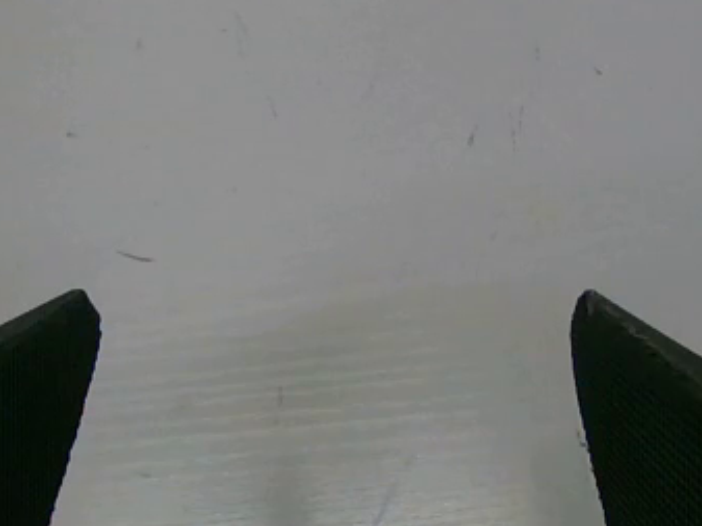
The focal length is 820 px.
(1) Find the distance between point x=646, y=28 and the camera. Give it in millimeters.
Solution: Close to 277 mm.
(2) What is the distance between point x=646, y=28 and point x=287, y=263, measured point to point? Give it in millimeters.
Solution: Roughly 149 mm.
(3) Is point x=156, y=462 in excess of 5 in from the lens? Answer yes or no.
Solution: yes
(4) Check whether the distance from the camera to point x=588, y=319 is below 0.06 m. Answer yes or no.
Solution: no
